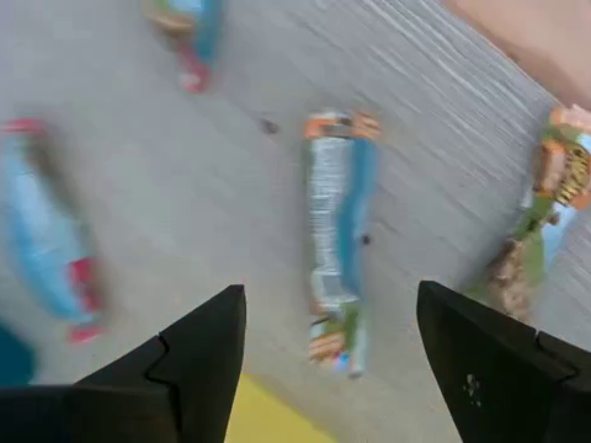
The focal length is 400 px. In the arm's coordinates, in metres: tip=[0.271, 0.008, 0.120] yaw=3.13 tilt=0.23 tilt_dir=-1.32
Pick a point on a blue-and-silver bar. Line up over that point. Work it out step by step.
Blue-and-silver bar: pixel (335, 251)
Where the gripper would land: (324, 234)
Gap right in the picture ≈ 0.006 m
Gap up in the picture ≈ -0.009 m
Picture right, in the arm's axes = (cos(yaw), sin(yaw)) = (cos(3.13), sin(3.13)) = (-1.000, 0.012)
Picture up, in the arm's axes = (-sin(yaw), cos(yaw)) = (-0.012, -1.000)
Move = gap right · picture right + gap up · picture up = 0.006 · (-1.000, 0.012) + (-0.009) · (-0.012, -1.000) = (-0.006, 0.009) m
Target = tip + move = (0.271, 0.008) + (-0.006, 0.009) = (0.265, 0.017) m
Distance to move = √((-0.006)² + 0.009²) = 0.011 m
Lined up before the move (within 0.02 m)? 0.011 < 0.02, so yes
